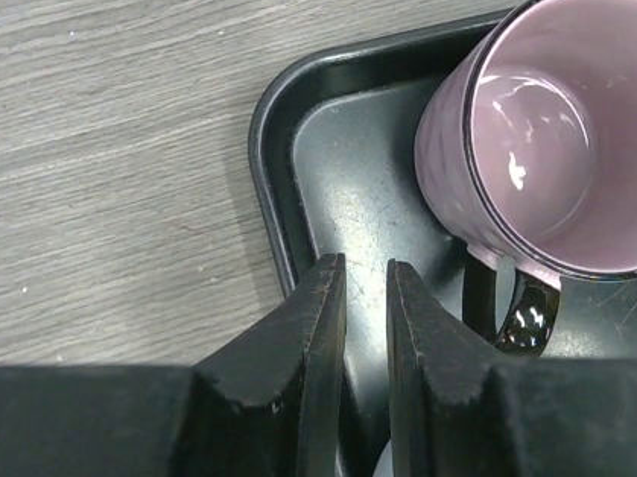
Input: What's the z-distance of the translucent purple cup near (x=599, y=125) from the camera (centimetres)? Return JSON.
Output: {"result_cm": 23.3}
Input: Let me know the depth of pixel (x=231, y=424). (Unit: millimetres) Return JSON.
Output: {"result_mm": 47}
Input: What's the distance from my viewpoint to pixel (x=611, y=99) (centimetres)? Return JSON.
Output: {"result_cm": 21.6}
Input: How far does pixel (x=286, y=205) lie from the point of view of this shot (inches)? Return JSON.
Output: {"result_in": 9.3}
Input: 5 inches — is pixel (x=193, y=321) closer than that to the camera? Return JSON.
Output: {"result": false}
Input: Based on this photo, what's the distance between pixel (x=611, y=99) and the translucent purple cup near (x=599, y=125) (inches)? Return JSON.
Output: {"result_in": 0.7}
